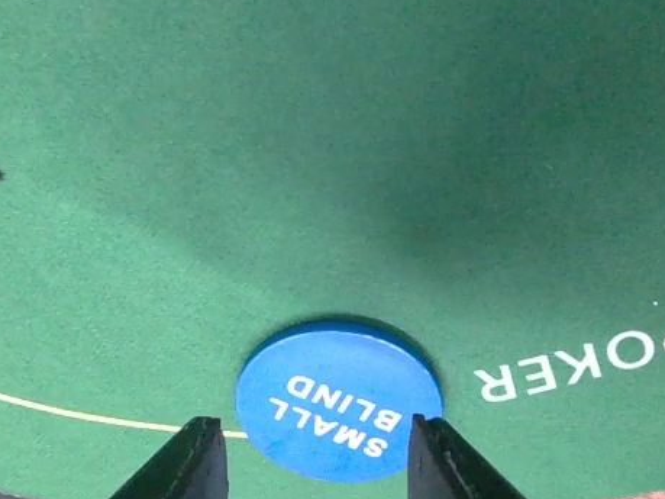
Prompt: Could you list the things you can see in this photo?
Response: green poker mat, blue small blind button, black gripper fingers

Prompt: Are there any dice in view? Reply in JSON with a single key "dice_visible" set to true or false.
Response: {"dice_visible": false}

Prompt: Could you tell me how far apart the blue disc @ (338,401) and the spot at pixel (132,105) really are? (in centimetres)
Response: 8cm

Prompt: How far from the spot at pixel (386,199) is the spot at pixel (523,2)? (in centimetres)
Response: 4cm

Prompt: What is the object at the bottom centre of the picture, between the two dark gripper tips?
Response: a blue small blind button

